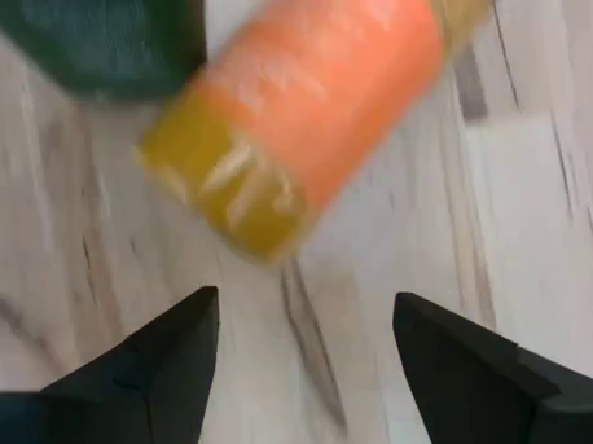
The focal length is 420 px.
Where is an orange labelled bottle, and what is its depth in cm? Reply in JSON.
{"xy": [266, 135], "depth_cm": 8.6}
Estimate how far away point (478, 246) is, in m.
0.141
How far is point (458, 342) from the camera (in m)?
0.078
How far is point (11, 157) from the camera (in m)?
0.122
